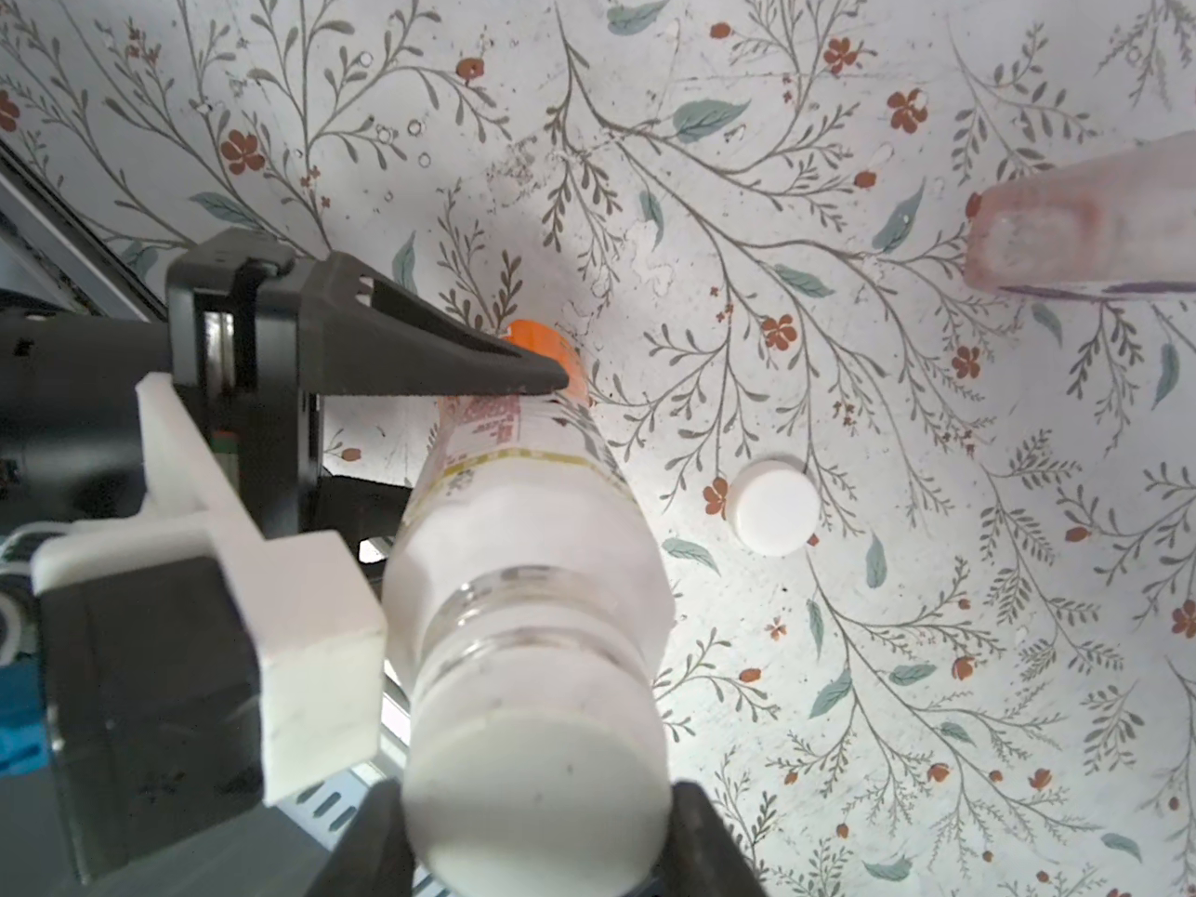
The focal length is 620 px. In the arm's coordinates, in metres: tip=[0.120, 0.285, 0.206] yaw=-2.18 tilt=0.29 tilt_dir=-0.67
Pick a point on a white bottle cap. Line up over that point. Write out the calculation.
White bottle cap: pixel (534, 811)
Spot straight below the gripper: (541, 823)
Error right in the image ≈ -0.001 m
Error up in the image ≈ 0.010 m
Image right, in the arm's axes = (cos(yaw), sin(yaw)) = (cos(-2.18), sin(-2.18)) = (-0.572, -0.820)
Image up, in the arm's axes = (-sin(yaw), cos(yaw)) = (0.820, -0.572)
Move = error right * image right + error up * image up = -0.001 * (-0.572, -0.820) + 0.010 * (0.820, -0.572) = (0.009, -0.005) m
Target = tip + move = (0.120, 0.285) + (0.009, -0.005) = (0.129, 0.280) m
Distance to move = sqrt(0.009^2 + (-0.005)^2) = 0.010 m
Already lined up (within 0.02 m)? 0.010 < 0.02, so yes
